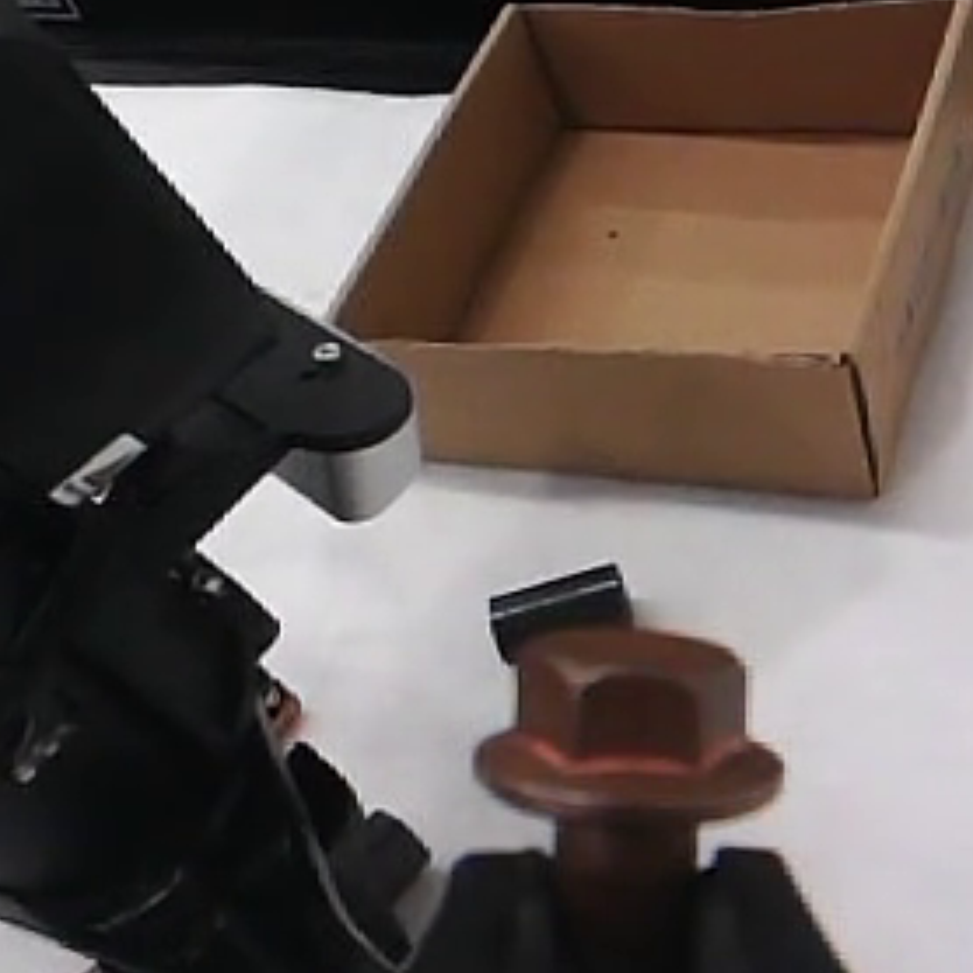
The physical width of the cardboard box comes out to sixteen centimetres.
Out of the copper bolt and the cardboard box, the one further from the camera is the cardboard box.
